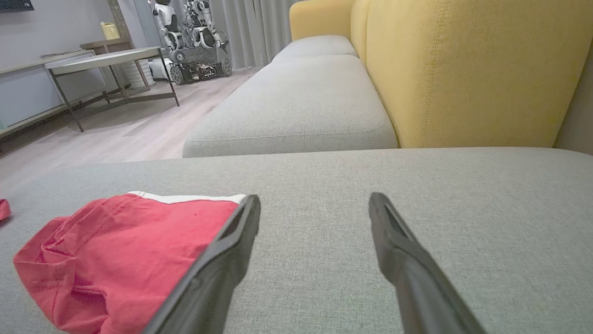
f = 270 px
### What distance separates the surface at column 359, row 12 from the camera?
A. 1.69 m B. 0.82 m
A

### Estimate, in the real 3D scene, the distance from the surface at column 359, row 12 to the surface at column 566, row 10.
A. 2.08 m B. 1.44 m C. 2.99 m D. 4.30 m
B

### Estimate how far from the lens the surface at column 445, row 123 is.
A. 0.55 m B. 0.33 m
A

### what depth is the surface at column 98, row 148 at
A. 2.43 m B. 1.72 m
B

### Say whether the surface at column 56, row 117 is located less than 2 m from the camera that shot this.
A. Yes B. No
B

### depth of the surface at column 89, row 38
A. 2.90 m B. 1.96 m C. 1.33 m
A

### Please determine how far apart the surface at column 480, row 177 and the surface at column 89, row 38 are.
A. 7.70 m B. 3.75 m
B

